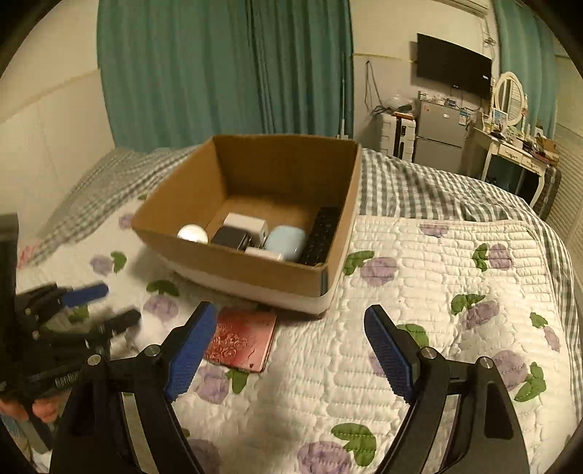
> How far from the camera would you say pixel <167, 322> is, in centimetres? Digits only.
22.7
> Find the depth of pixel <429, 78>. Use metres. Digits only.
1.214
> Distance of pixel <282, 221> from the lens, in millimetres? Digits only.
316
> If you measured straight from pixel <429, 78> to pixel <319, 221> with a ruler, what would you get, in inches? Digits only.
78.7
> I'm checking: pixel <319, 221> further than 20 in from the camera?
No
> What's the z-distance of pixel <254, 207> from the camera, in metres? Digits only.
0.342
